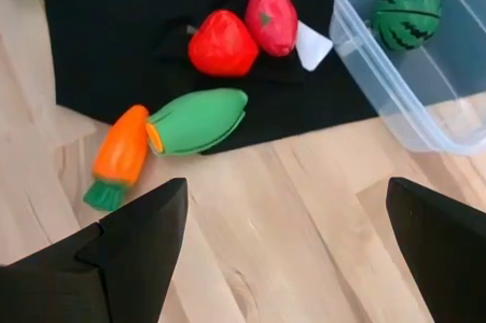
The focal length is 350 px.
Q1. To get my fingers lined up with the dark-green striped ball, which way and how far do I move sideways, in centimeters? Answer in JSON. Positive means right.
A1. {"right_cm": 11.6}

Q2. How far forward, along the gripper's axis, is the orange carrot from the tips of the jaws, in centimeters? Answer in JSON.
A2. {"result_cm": 16.0}

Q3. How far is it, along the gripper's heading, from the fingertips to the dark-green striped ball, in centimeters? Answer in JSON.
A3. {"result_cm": 21.9}

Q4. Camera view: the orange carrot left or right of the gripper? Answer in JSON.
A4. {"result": "left"}

